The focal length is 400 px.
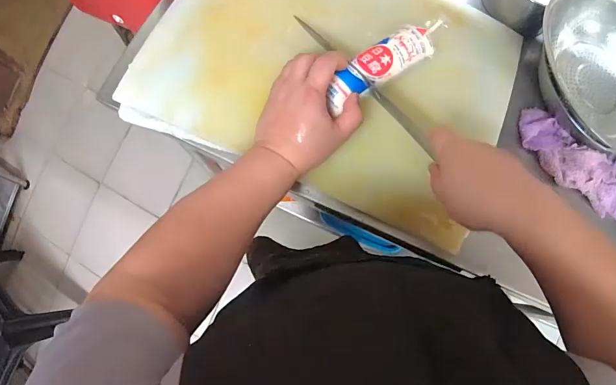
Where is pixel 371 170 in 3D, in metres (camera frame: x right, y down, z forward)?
(0.074, -0.026, 0.458)

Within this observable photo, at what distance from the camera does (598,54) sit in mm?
448

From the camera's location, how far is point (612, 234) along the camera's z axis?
1.613 feet

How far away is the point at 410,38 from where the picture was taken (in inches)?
17.42

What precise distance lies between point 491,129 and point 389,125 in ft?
0.468

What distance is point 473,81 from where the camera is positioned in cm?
47.1

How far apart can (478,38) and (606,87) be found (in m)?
0.214

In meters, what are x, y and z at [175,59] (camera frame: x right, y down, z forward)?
(-0.177, -0.175, 0.487)

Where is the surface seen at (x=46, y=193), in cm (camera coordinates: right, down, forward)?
(-100.7, 0.1, 129.4)

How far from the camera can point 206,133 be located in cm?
48.9

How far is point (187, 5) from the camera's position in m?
0.506

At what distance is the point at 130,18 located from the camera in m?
0.871

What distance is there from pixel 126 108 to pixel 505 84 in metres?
0.514

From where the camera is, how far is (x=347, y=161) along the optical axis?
1.511 ft

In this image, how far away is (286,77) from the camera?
424mm
